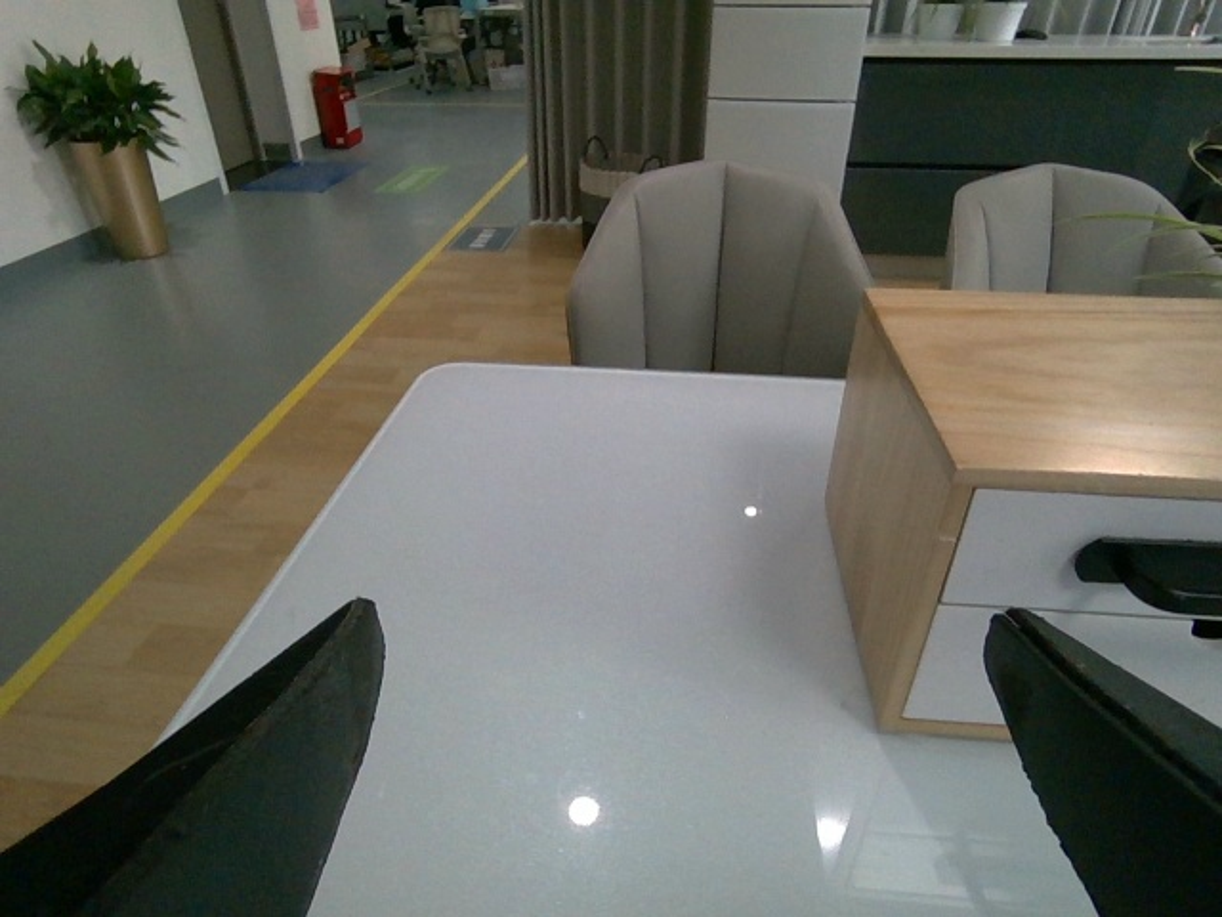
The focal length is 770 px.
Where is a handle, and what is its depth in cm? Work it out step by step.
Pixel: (1173, 577)
Edge pixels: (1147, 604), (1150, 541)
Apparent size = sqrt((1150 - 1147)**2 + (604 - 541)**2) = 63 px
Real size ~ 3.3 cm
Depth = focal length * real size / apparent size = 770 * 3.3 / 63 = 40.3 cm
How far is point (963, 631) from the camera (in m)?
0.43
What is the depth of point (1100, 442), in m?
0.39
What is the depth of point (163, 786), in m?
0.07
